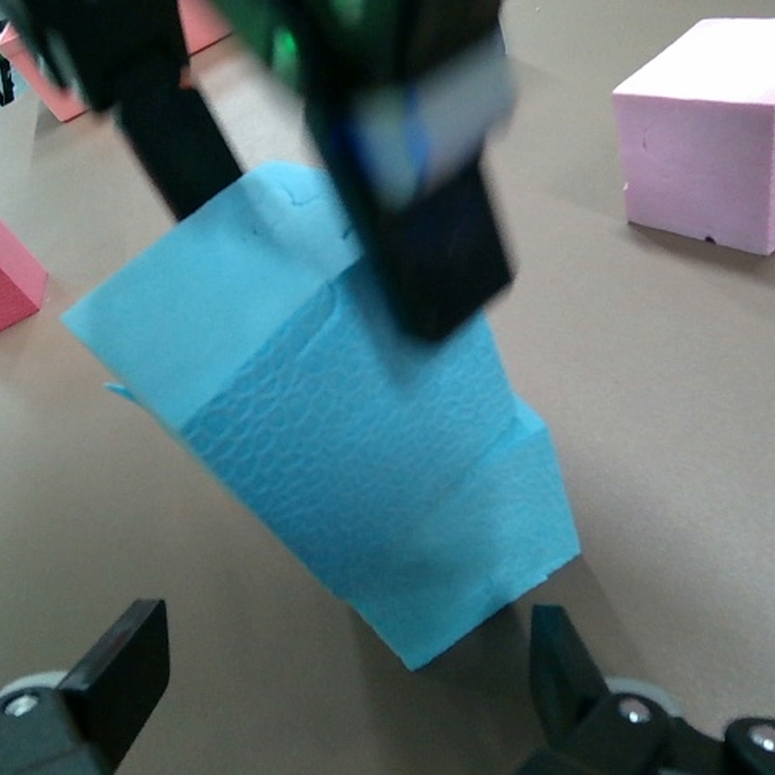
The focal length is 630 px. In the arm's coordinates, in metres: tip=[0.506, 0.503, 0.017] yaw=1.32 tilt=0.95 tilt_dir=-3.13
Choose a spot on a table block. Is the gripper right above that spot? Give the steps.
Table block: at (386, 451)
Where the gripper would land: (355, 617)
Error right in the picture ≈ 0.028 m
Error up in the picture ≈ 0.007 m
Picture right, in the arm's axes = (cos(yaw), sin(yaw)) = (cos(1.32), sin(1.32)) = (0.248, 0.969)
Picture up, in the arm's axes = (-sin(yaw), cos(yaw)) = (-0.969, 0.248)
Move = error right × picture right + error up × picture up = 0.028 × (0.248, 0.969) + 0.007 × (-0.969, 0.248) = (0.000, 0.029) m
Goal = tip + move = (0.506, 0.503) + (0.000, 0.029) = (0.506, 0.532) m
Distance to move = √(0.000² + 0.029²) = 0.029 m
Lined up (within 0.02 m)? 0.029 ≥ 0.02, so no
